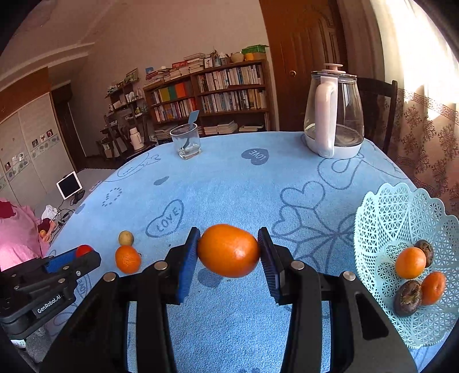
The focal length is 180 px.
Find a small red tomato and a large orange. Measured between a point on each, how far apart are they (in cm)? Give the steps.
Small red tomato: pixel (83, 249), depth ≈ 13.6 cm
Large orange: pixel (228, 250), depth ≈ 9.8 cm
Difference in the image plane ≈ 16.0 cm
Depth difference = 13.6 - 9.8 = 3.8 cm
Distance = sqrt(difference in the image plane^2 + depth difference^2) = sqrt(16.0^2 + 3.8^2) = 16.4 cm
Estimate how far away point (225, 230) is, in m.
0.106
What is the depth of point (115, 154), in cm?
283.6
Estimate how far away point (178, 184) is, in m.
0.345
